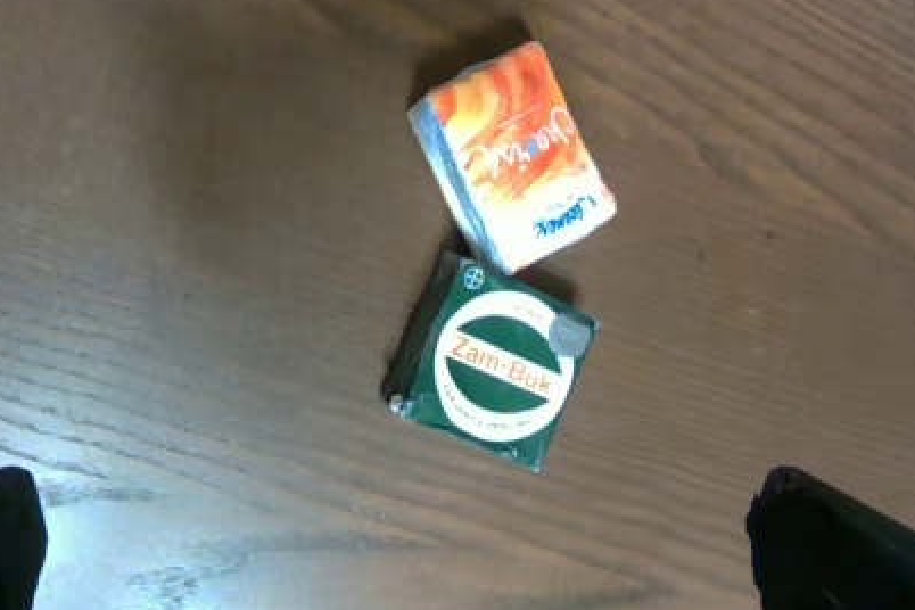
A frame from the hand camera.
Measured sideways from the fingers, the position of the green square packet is 3.8 cm right.
